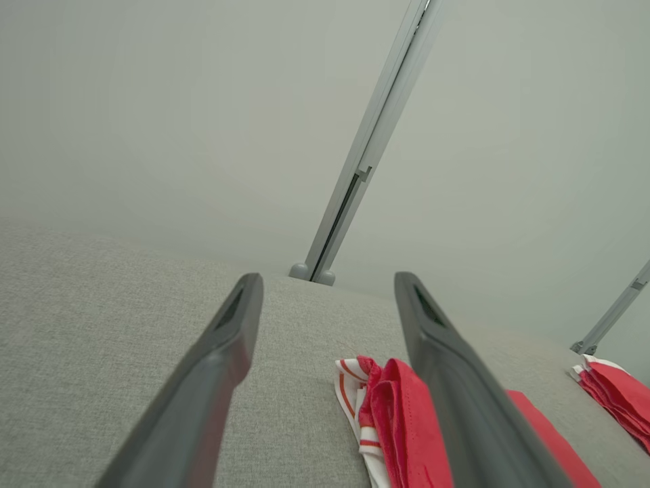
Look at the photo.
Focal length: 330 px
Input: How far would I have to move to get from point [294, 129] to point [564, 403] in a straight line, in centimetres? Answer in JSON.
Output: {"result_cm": 62}
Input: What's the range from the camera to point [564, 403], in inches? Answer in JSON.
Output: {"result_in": 15}
